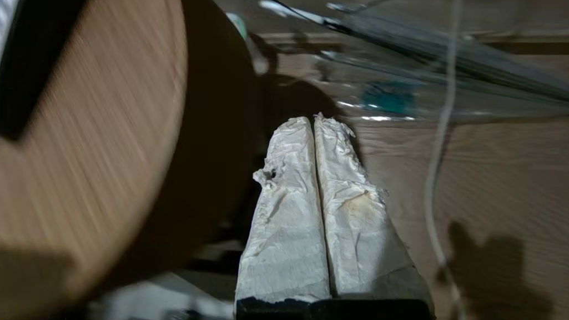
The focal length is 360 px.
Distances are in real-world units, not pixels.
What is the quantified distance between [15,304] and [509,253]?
78.3cm

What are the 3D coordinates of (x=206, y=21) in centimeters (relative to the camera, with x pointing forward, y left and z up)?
(29.7, 6.5, 11.6)

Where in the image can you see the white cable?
(438, 143)

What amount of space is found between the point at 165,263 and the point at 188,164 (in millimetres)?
132

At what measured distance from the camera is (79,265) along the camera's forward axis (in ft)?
0.90

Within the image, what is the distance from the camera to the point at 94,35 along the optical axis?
0.942ft

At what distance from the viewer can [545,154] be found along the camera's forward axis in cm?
68.9

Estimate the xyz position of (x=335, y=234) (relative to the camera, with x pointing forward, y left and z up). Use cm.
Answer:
(8.0, -1.1, -1.6)

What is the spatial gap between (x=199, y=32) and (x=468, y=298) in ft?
2.41

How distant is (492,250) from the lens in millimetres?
721

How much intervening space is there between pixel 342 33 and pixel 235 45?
1.211 feet

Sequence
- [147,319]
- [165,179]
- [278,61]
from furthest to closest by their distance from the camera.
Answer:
[278,61] > [147,319] > [165,179]

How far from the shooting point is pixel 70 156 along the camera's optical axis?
0.952 ft

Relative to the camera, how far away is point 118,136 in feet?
0.90

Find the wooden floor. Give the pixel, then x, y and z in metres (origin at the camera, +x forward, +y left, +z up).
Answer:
(534, 181), at (0.695, -0.480, -0.042)

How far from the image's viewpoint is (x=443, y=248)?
0.75 m

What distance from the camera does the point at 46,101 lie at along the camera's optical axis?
0.30 metres

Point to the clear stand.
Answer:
[423, 60]

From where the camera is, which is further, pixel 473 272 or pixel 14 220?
pixel 473 272

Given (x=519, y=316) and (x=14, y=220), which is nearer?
(x=14, y=220)
